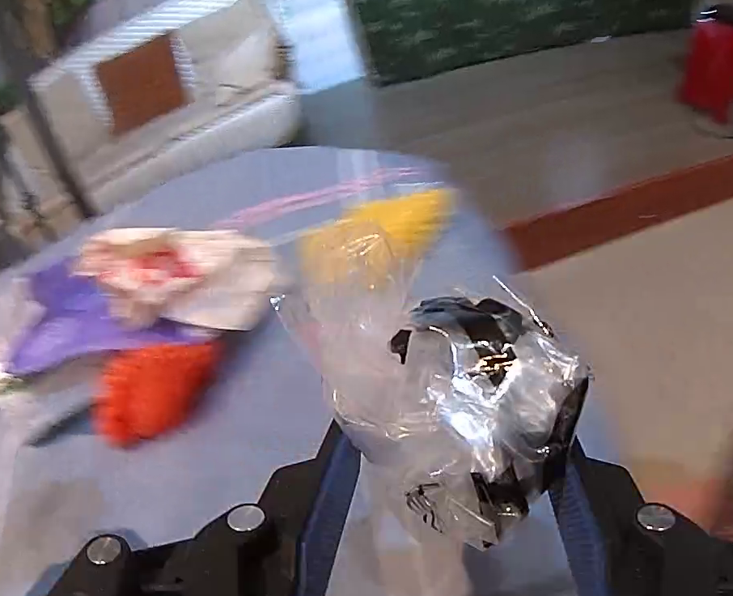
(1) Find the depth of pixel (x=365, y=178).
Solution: roughly 0.403 m
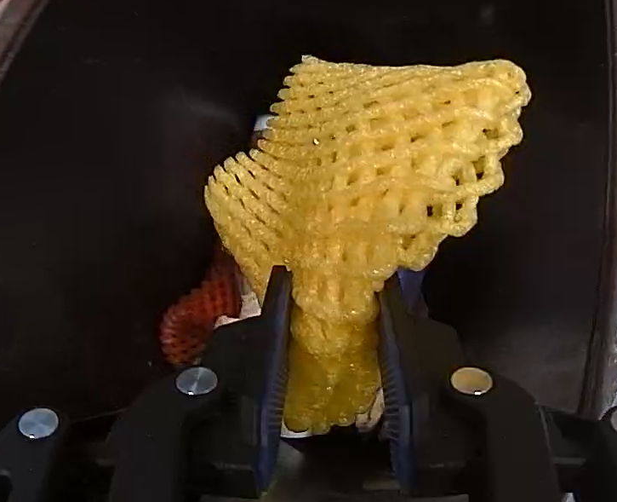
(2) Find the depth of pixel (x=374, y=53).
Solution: roughly 0.315 m
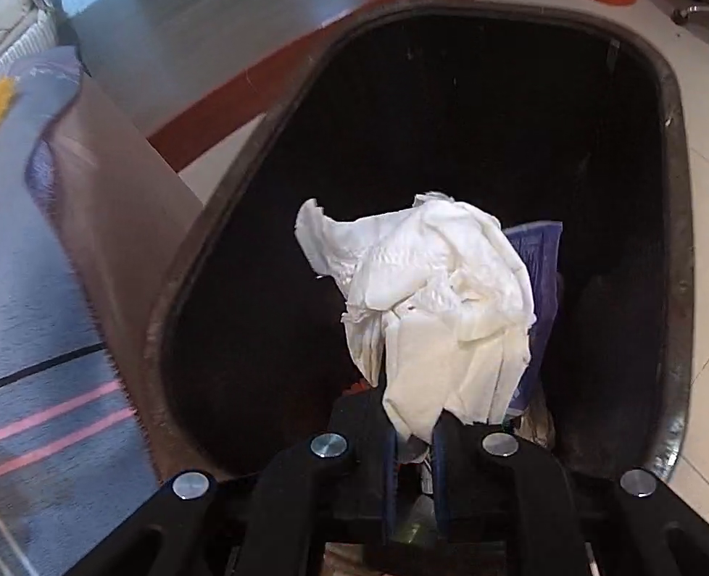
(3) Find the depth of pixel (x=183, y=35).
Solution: roughly 1.198 m
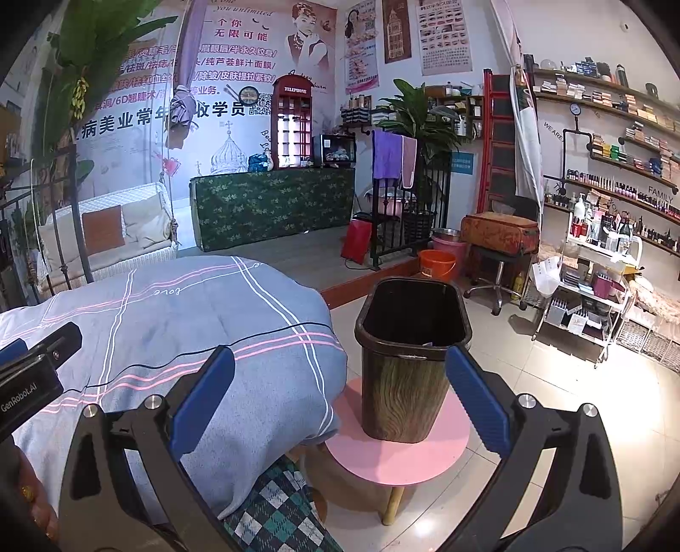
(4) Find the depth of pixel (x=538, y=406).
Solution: roughly 0.058 m
